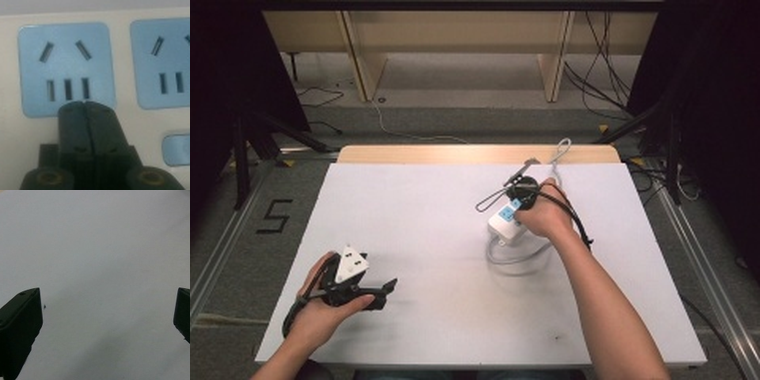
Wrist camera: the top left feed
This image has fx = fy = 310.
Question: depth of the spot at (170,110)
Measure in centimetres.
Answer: 12.0 centimetres

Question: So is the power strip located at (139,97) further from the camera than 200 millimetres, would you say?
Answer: nope

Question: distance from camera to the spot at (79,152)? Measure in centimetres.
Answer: 7.7 centimetres

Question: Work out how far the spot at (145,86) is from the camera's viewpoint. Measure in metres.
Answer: 0.119 metres

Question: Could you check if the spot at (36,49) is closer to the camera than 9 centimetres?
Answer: nope

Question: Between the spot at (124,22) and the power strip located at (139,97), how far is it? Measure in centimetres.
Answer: 2.9 centimetres

